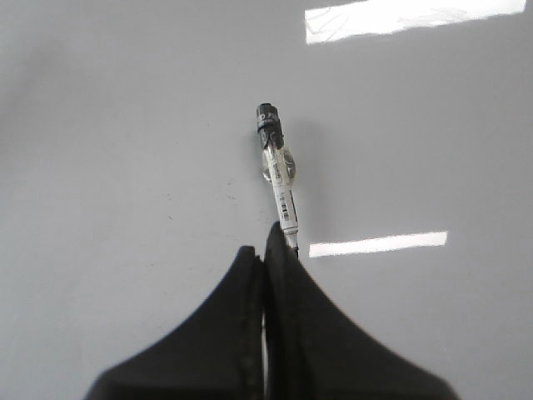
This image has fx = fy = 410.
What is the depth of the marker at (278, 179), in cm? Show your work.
True size ≈ 2.4 cm
Opposite edges: (268, 181), (294, 177)
Size in the image = √((294 - 268)² + (181 - 177)²) = 26 px
Depth = focal length × true size / size in the image = 410 × 2.4 / 26 = 37.8 cm
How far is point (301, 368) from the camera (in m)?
0.07
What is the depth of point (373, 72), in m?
0.40
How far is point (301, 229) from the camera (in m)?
0.36
